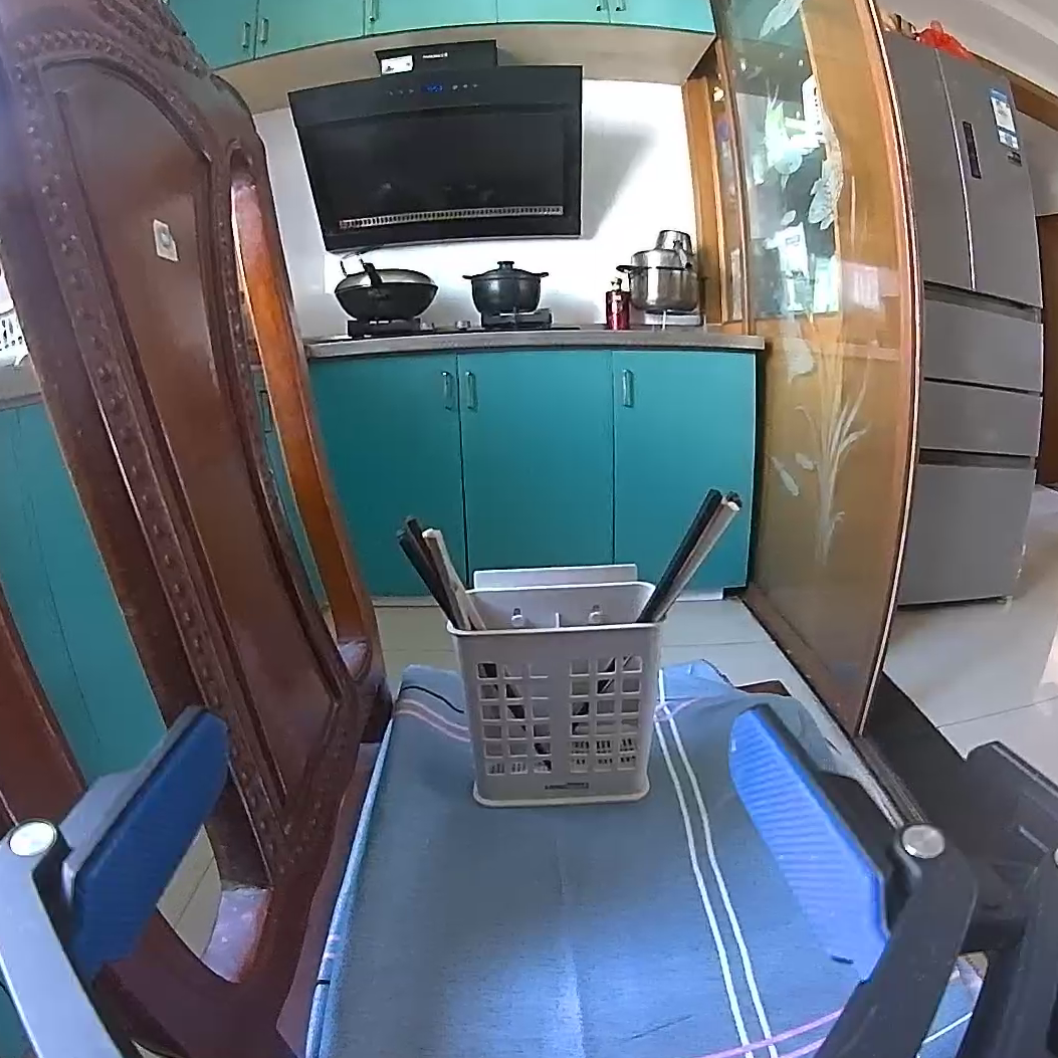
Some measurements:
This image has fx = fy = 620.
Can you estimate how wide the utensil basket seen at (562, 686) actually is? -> 12.9 cm
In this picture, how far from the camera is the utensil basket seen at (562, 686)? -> 39.9 cm
